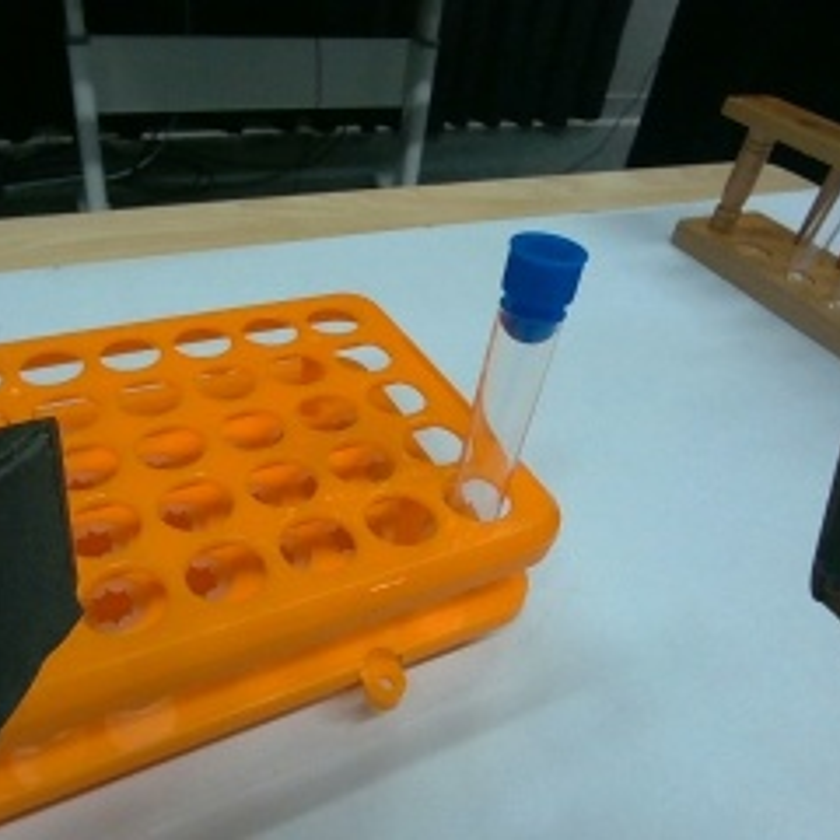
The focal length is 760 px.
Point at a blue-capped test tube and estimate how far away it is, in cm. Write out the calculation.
Position in the image: (544, 260)
Edges: (484, 366), (540, 384)
Size in pixels = √((540 − 484)² + (384 − 366)²) = 59 px
Physical size ≈ 1.3 cm
Depth = focal length × physical size / size in pixels = 760 × 1.3 / 59 = 16.7 cm
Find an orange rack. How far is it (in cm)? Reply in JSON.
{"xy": [285, 572], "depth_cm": 17.1}
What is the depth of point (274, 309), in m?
0.258
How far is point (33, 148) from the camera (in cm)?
197.7
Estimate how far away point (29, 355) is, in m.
0.223
